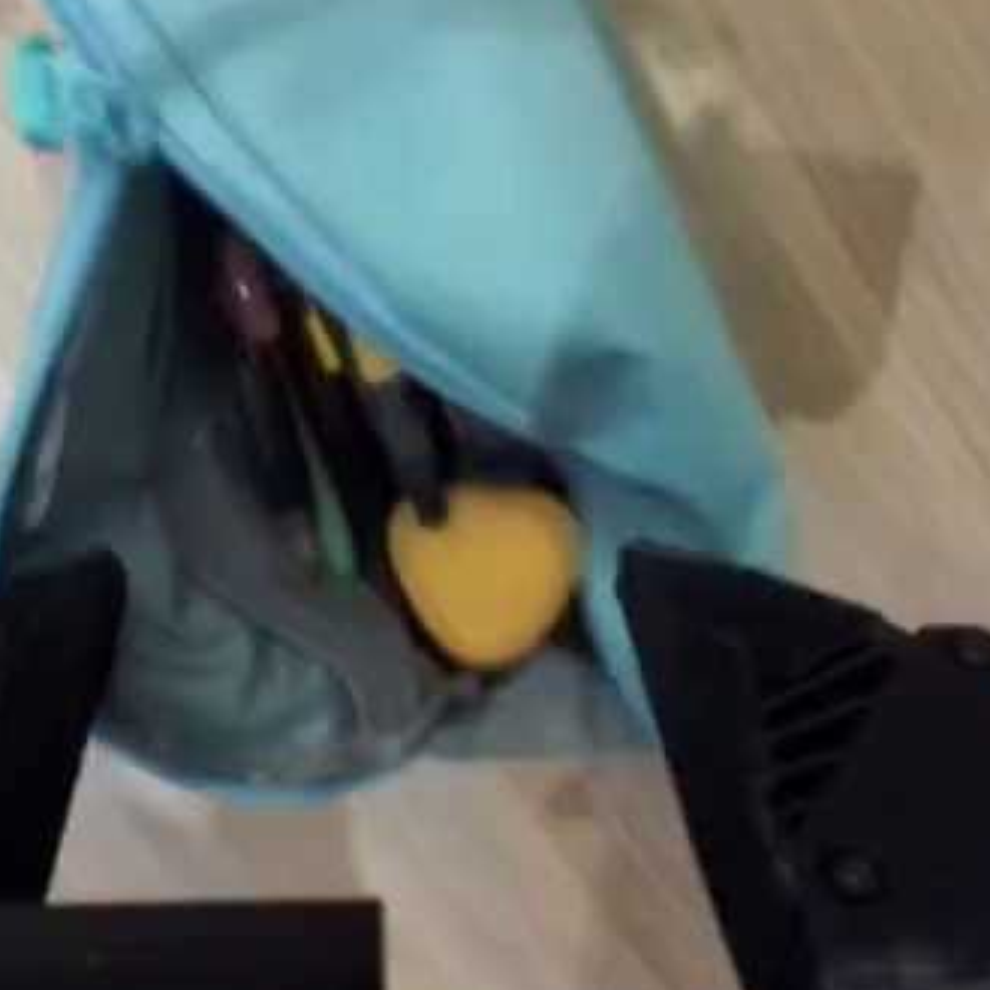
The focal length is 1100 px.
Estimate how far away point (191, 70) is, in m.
0.154
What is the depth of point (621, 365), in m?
0.201
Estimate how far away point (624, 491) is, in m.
0.217
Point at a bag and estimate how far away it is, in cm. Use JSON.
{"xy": [383, 109], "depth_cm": 16.2}
